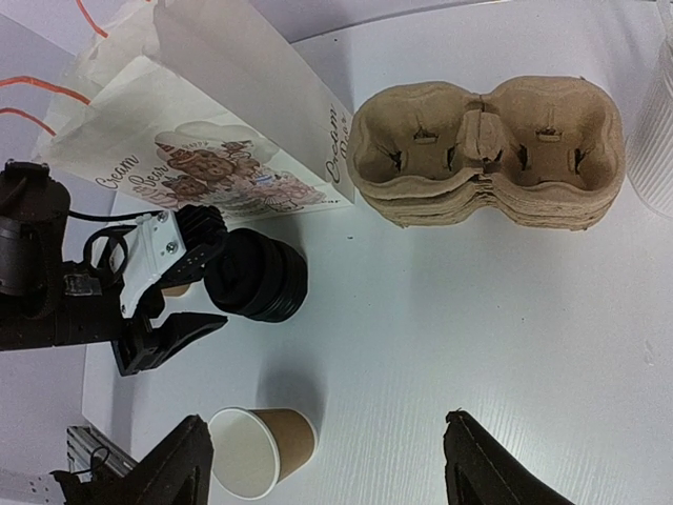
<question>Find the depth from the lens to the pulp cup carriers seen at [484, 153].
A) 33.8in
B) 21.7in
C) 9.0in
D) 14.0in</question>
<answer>C)</answer>
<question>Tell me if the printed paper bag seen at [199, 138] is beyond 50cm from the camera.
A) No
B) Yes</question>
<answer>A)</answer>
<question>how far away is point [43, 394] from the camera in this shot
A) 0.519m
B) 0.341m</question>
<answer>A)</answer>
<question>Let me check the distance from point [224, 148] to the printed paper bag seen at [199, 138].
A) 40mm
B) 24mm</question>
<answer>B)</answer>
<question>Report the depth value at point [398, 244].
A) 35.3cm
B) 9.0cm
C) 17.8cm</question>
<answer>A)</answer>
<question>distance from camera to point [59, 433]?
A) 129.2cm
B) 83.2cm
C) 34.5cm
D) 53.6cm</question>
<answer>D)</answer>
